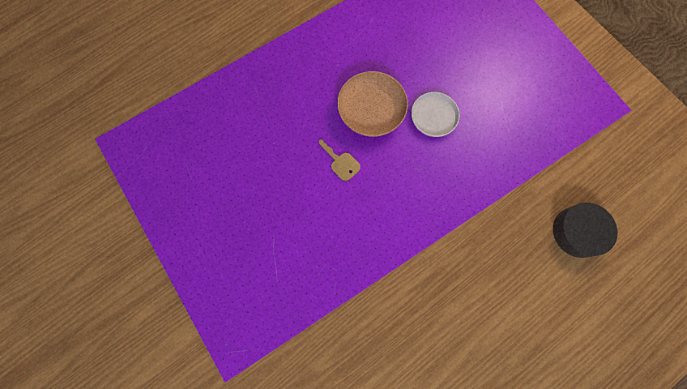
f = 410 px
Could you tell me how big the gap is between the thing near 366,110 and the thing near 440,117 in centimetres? 1.0
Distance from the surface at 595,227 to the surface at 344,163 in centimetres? 28.0
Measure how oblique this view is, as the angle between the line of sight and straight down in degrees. 14
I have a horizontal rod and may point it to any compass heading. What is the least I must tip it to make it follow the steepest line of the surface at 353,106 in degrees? 2
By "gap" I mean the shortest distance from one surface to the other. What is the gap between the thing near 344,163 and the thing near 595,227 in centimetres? 22.6
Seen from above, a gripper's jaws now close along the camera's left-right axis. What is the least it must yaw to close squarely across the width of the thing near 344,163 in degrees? 43
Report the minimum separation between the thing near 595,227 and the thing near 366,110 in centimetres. 20.3
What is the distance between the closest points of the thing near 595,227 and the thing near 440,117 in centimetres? 15.1
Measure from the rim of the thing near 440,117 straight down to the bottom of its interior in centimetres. 0.7
